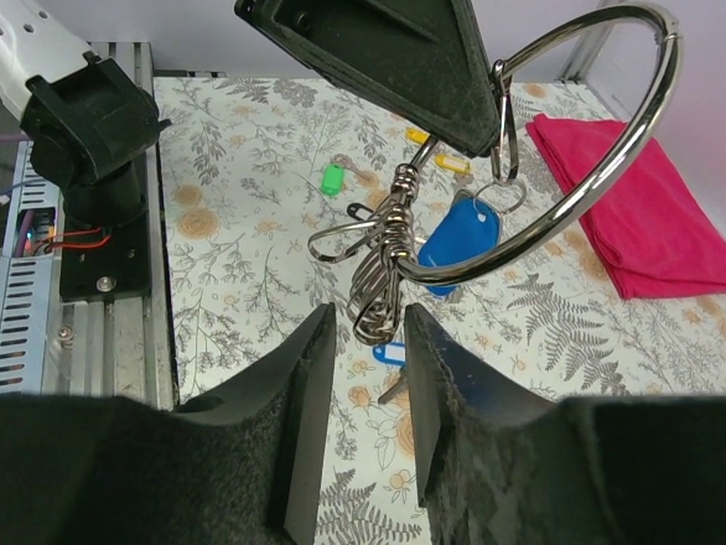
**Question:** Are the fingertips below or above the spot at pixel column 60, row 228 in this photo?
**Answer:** below

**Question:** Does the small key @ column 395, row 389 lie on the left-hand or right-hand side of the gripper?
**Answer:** right

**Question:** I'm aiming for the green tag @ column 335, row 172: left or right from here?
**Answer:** left

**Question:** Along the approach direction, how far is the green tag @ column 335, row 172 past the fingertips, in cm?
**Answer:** 35.2

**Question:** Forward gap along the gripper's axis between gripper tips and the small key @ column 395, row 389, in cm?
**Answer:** 9.7

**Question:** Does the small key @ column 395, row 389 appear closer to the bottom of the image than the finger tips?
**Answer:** yes

